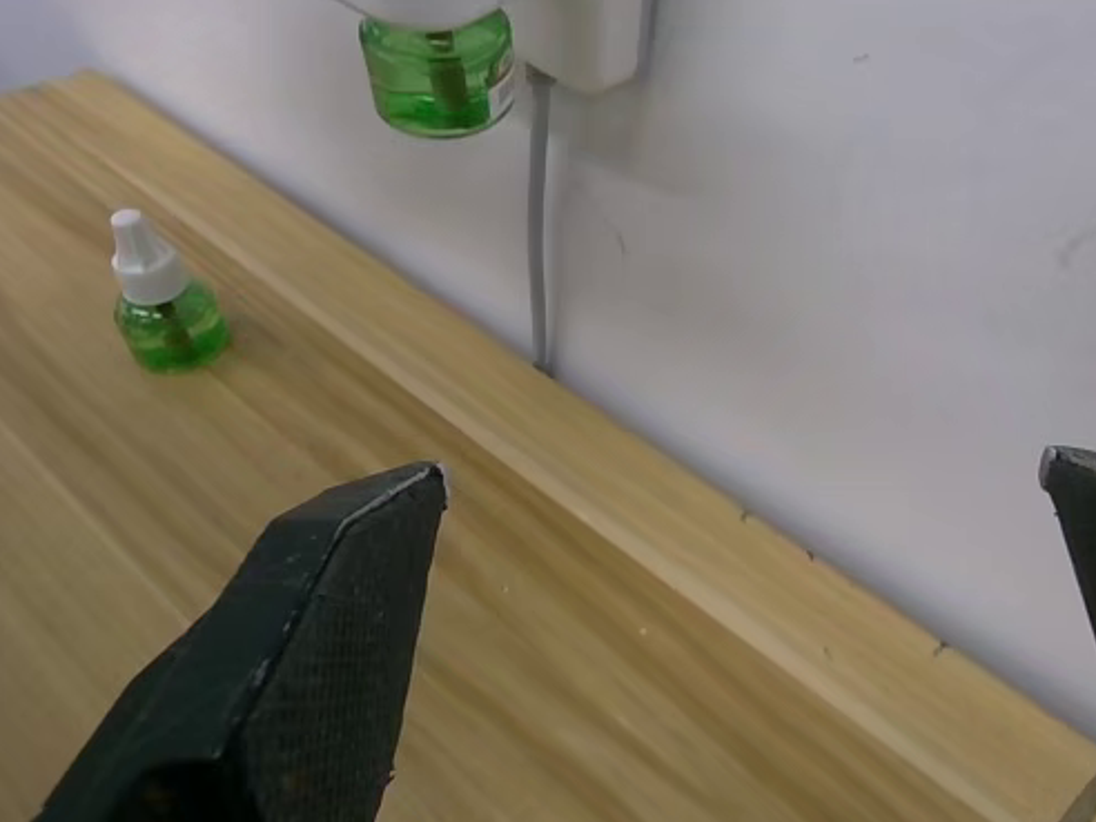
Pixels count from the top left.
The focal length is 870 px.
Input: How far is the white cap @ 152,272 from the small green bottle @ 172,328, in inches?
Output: Best guess: 1.1in.
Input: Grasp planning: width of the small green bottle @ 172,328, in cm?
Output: 3.8cm
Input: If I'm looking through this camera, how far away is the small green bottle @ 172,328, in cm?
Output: Close to 42.3cm.
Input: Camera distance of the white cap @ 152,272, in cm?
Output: Roughly 41.4cm from the viewpoint.
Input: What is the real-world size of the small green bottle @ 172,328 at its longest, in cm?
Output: Best guess, 7.9cm.
